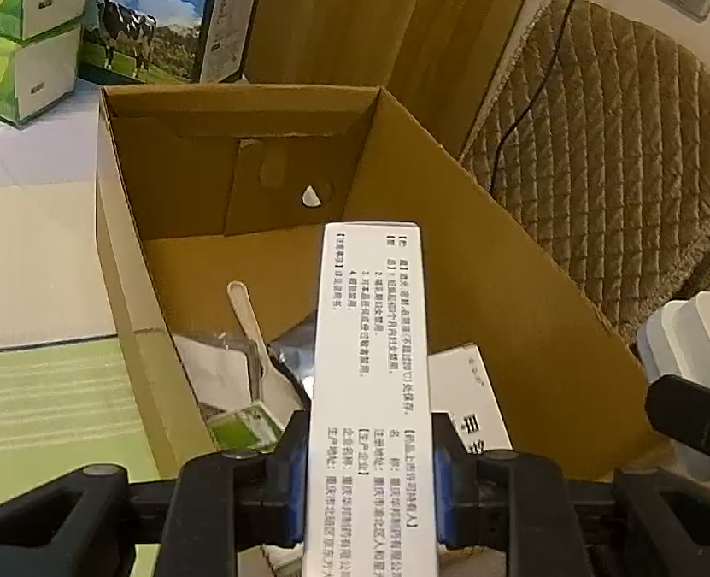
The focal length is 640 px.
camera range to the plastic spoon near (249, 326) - 42.6 cm
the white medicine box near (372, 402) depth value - 13.5 cm
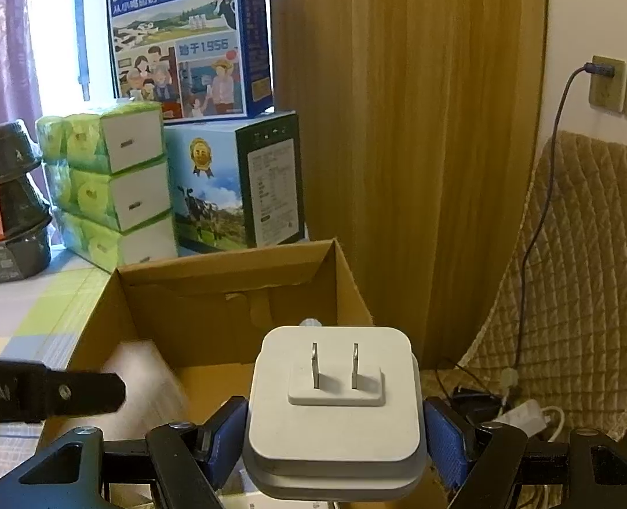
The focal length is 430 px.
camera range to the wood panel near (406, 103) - 71.0 cm
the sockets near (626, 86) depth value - 49.9 cm
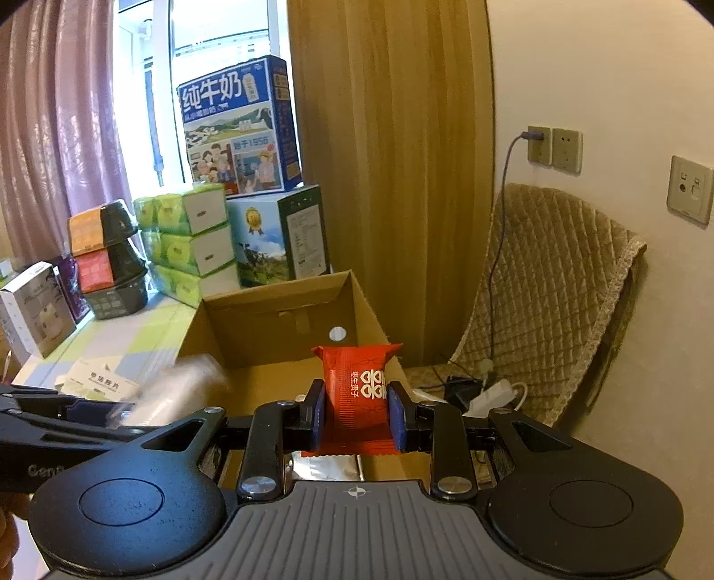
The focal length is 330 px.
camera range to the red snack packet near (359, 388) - 13.5 cm
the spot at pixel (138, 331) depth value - 60.9 cm
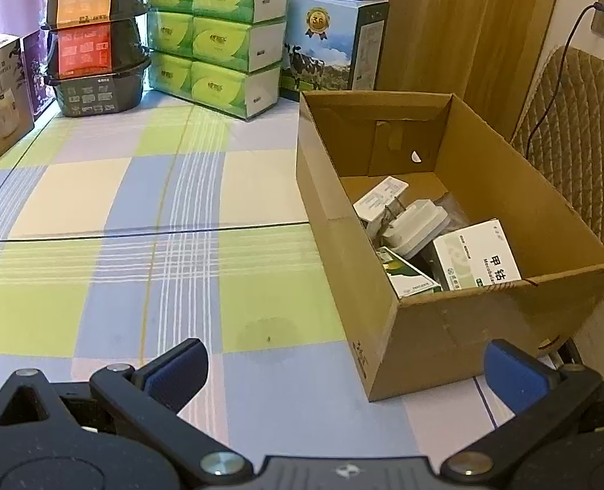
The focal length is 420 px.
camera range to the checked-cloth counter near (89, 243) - 46.5 cm
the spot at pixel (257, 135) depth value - 66.2 cm
